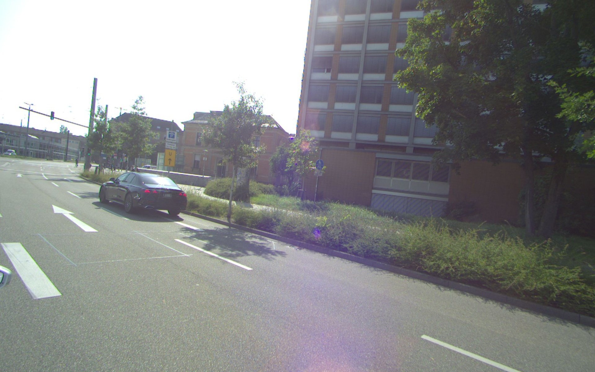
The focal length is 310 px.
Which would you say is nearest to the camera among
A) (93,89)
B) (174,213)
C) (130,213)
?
(130,213)

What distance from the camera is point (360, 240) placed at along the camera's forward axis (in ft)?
25.2

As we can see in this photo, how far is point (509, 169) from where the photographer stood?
22086 millimetres

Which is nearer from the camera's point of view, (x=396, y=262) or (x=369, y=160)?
(x=396, y=262)

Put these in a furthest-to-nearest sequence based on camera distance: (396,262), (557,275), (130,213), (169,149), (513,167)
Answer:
(513,167) → (169,149) → (130,213) → (396,262) → (557,275)

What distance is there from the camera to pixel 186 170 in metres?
60.2

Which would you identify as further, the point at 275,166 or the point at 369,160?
the point at 275,166

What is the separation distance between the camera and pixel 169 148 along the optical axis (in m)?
16.7

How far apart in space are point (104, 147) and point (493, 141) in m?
30.5

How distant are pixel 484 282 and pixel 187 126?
6152 cm

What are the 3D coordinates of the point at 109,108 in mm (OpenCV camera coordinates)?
(-17890, -7757, 28878)

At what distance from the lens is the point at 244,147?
12596 mm

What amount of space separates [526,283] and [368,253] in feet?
10.5

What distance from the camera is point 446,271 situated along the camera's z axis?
21.1 feet

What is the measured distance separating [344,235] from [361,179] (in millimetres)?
18072

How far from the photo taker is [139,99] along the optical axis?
20681mm

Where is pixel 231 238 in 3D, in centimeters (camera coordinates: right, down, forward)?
(-189, 121, 862)

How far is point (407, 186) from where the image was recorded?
24.8 metres

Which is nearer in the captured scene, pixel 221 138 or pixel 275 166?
pixel 221 138

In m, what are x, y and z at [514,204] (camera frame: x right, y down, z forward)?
(15.47, 0.68, 21.96)

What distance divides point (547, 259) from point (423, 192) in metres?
19.1

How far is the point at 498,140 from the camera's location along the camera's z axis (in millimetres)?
11387

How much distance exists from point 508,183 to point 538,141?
12.6 meters
